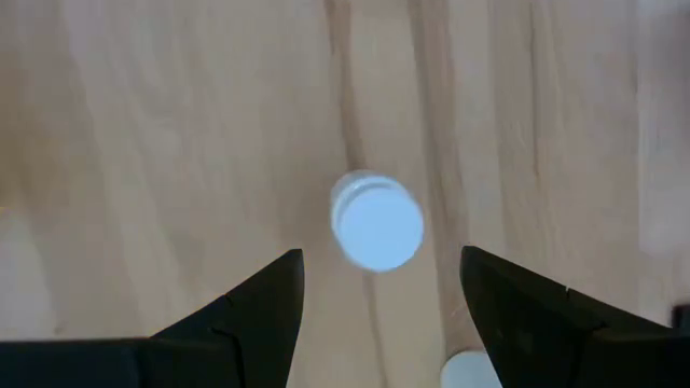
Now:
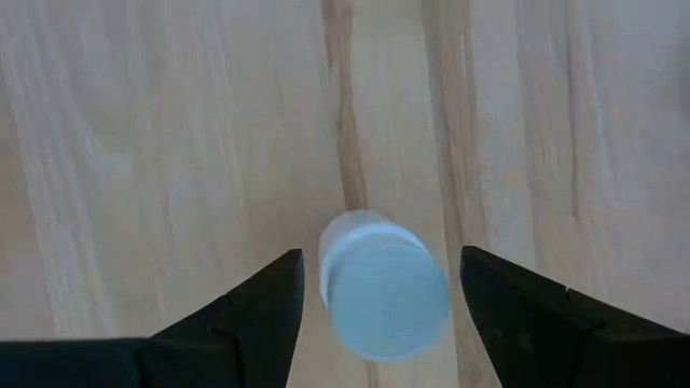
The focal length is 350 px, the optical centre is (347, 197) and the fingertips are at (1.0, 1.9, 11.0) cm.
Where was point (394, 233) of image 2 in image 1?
[386, 183]
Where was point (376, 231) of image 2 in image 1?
[372, 181]
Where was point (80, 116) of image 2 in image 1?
[135, 101]
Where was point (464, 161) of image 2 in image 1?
[444, 132]
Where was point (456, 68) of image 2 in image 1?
[437, 51]
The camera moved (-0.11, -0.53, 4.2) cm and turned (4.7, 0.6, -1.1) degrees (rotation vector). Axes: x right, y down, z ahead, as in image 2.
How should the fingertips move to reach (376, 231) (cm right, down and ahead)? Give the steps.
In image 1: (372, 181)
Lens distortion: small
Corrected for the turn = (372, 181) rotated by (-4.7, -0.6, 1.1) degrees = (368, 210)
Shift in y = 210 - 231 = -21 px
Pixels from centre = 210 - 197 = 13 px
Depth = (focal length * move down - pixels from centre * move ahead) / shift = (350 * (-0.53) - 13 * 4.2) / (-21) = (-185.5 - 54.6) / (-21) = -240.1 / (-21) = 11.4 cm
Right of the camera = (x - centre x) * depth / focal length = (376 - 347) * 11.4 / 350 = 0.9 cm
Down from the camera = (y - centre y) * depth / focal length = (231 - 197) * 11.4 / 350 = 1.1 cm
From the fingertips = (right, down, depth) - fingertips = (0.9, 1.1, 11.4) - (1.0, 1.9, 11.0) = (-0.1, -0.8, 0.4) cm
Is that point where the fingertips would close? maybe
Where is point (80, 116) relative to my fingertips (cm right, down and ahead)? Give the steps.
In image 1: (135, 101)
Lens distortion: small
Corrected for the turn = (135, 101) rotated by (-4.7, -0.6, 1.1) degrees = (136, 127)
Shift in x = 136 - 80 = 56 px
Pixels from centre = 136 - 347 = -211 px
Depth = (focal length * move right - pixels from centre * move ahead) / shift = (350 * (-0.11) - (-211) * 4.2) / 56 = (-38.5 - (-886.2)) / 56 = 847.7 / 56 = 15.1 cm
Right of the camera ≈ -11.7 cm
Down from the camera ≈ -3.5 cm
From the fingertips = (right, down, depth) - fingertips = (-11.7, -3.5, 15.1) - (1.0, 1.9, 11.0) = (-12.7, -5.4, 4.1) cm
Is that point where the fingertips would close? no
